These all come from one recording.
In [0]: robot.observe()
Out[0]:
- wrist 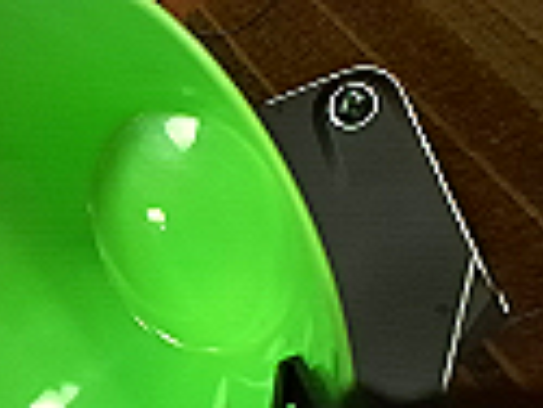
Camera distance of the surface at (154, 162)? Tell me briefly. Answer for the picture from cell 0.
It's 6.5 inches away.

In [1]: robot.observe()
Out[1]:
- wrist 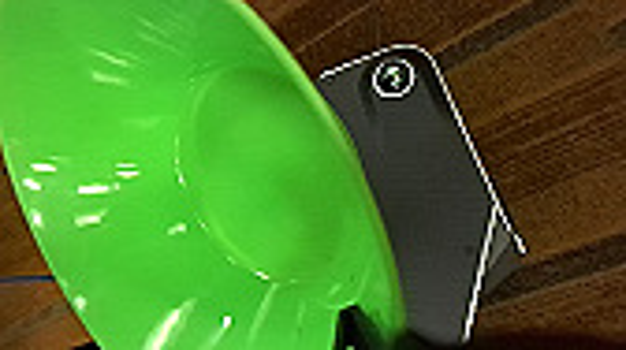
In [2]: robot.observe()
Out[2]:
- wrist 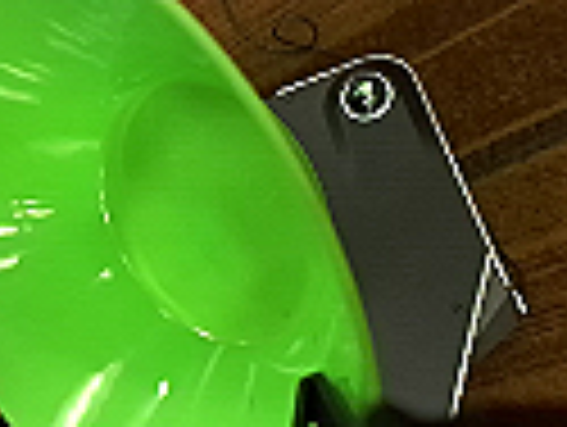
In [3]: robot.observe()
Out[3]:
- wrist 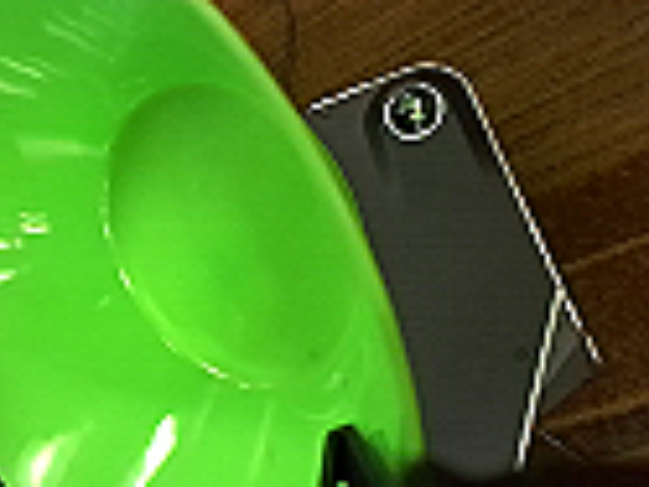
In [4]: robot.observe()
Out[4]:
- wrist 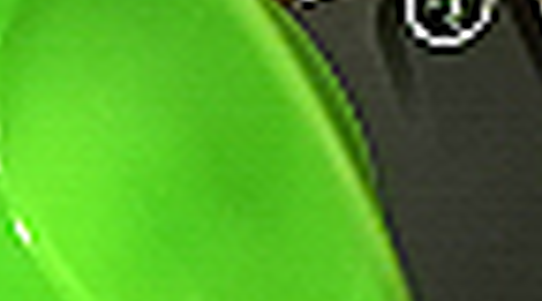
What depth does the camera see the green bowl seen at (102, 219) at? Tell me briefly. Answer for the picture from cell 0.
It's 7.1 inches away.

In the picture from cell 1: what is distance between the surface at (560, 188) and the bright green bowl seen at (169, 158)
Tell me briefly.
It comes to 28.3 inches.

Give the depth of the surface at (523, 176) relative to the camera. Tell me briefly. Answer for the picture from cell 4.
About 16.3 inches from the camera.

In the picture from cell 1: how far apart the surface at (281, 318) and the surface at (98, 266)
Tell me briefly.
It comes to 3.9 inches.

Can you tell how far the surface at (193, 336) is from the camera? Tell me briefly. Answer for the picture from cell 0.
That's 6.8 inches.

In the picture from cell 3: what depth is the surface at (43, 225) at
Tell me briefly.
It's 6.7 inches away.

